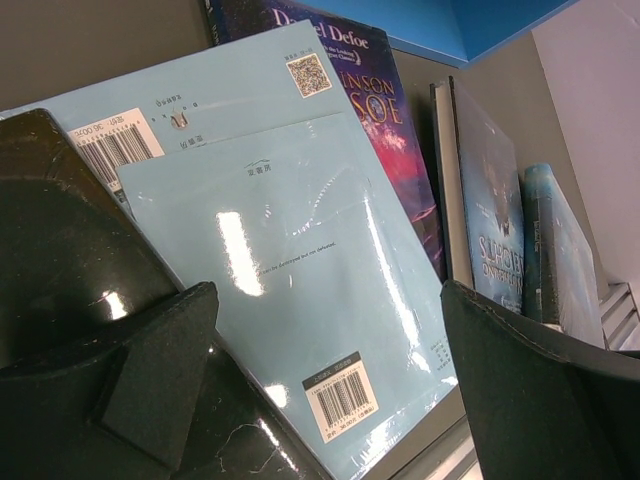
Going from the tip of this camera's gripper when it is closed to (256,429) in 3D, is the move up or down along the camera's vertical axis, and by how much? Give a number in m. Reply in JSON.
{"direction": "down", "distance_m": 0.055}

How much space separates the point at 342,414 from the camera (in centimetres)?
18.7

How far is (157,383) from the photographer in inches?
3.89

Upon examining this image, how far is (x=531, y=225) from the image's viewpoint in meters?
0.381

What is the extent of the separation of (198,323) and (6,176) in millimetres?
76

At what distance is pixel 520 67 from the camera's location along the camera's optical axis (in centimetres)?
53.7

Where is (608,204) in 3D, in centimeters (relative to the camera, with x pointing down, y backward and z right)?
(-6.0, -64.2, 47.1)

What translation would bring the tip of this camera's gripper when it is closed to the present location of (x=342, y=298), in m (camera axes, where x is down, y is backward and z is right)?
(0.009, -0.044, 0.008)

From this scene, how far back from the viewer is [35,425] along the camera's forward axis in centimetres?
5.9

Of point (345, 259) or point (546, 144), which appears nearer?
point (345, 259)

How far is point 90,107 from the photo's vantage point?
0.153 m

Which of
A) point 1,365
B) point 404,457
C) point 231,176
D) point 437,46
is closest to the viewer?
point 1,365

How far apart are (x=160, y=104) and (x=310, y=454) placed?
162 mm

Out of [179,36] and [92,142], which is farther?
[179,36]

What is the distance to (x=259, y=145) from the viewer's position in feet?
0.596

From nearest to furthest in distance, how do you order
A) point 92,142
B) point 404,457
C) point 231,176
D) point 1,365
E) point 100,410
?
point 100,410 → point 1,365 → point 92,142 → point 231,176 → point 404,457

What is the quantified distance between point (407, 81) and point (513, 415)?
1.001ft

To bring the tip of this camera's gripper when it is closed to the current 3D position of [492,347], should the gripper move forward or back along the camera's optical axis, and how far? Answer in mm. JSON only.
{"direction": "back", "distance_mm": 46}

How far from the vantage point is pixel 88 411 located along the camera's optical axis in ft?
0.233

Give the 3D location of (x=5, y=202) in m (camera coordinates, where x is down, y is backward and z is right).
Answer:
(-0.012, -0.120, -0.099)

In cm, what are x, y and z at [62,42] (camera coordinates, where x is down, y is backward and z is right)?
(-8.6, -16.7, -11.3)

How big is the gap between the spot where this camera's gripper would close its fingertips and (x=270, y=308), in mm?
39

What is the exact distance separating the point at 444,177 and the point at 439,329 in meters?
0.131

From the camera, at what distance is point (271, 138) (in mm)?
185

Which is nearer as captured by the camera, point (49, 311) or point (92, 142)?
point (49, 311)

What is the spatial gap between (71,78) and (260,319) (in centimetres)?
13.2

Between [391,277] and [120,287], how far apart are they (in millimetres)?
129
